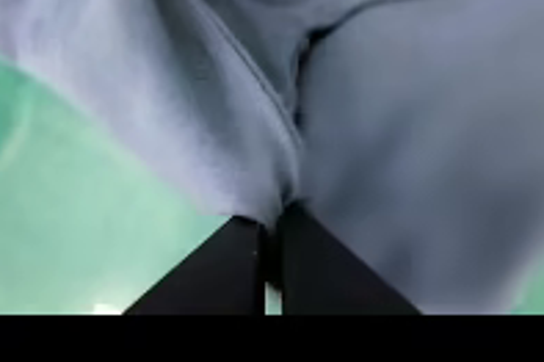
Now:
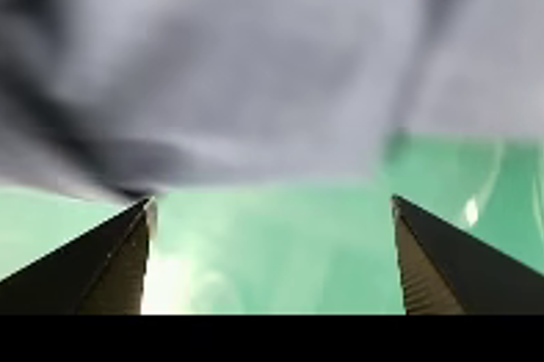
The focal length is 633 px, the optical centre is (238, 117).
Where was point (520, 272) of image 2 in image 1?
on the gripper
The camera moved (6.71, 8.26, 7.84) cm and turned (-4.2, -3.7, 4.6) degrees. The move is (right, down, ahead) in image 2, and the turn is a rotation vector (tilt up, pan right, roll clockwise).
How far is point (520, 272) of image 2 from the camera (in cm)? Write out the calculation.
In image 1: it moves with the camera, so can't triangulate
Estimated depth ≈ 12.4 cm
